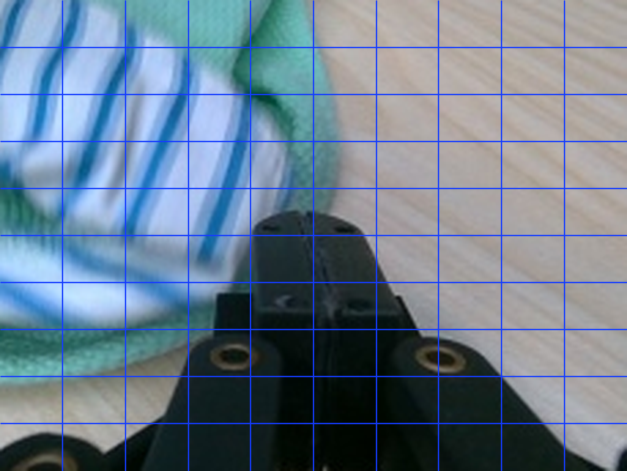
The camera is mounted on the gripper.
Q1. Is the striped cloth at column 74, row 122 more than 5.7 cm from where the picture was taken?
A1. Yep

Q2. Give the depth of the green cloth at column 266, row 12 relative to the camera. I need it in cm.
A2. 17 cm

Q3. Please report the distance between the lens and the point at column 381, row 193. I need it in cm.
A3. 15 cm

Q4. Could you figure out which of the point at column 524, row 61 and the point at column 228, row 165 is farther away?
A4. The point at column 524, row 61

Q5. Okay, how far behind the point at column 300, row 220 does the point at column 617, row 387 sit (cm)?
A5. 4 cm

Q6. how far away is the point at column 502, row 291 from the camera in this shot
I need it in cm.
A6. 14 cm

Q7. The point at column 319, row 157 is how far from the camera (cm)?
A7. 15 cm

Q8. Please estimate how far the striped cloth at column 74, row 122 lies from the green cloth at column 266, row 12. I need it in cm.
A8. 7 cm

